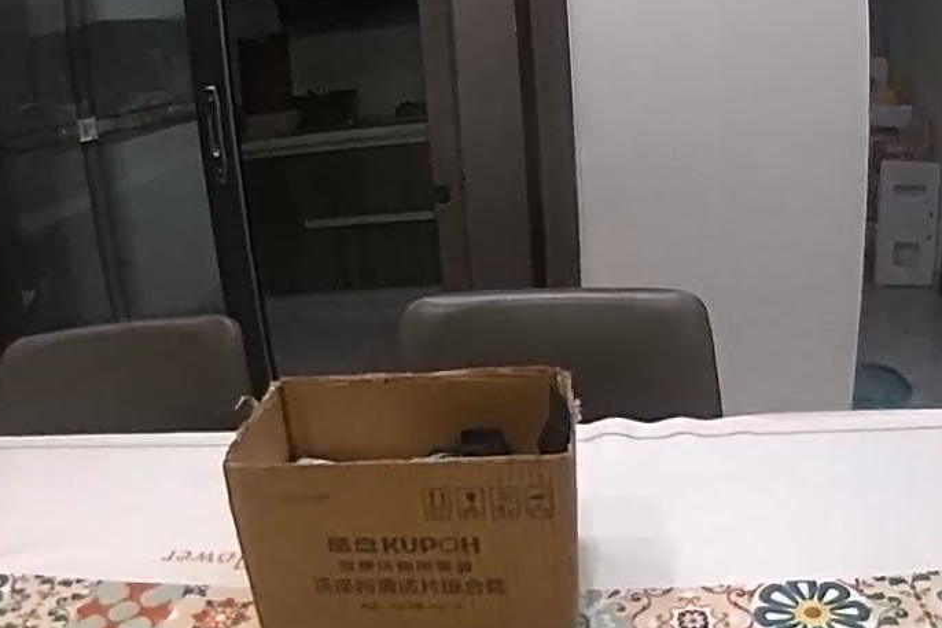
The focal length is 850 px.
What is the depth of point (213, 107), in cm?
168.8
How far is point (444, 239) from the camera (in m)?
1.98
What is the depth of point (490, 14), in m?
1.67
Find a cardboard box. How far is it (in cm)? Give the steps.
Location: (364, 540)
Edge pixels: (232, 512), (574, 502)
Size in pixels = sqrt((574 - 232)^2 + (512 - 502)^2) = 342 px
Actual size ≈ 23.2 cm
Depth = focal length * actual size / size in pixels = 850 * 23.2 / 342 = 57.7 cm
